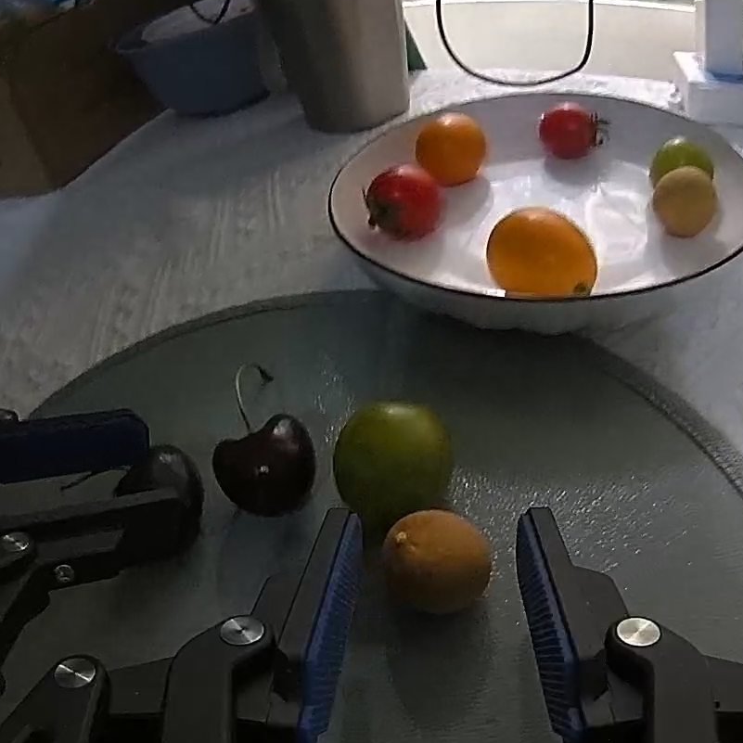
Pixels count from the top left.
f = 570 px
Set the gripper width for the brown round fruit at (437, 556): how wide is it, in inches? 0.9in
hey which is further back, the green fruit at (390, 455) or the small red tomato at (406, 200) the small red tomato
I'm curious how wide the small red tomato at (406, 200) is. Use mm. 32mm
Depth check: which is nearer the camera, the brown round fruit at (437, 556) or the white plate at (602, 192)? the brown round fruit
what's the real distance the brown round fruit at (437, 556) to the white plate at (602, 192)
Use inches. 7.4in
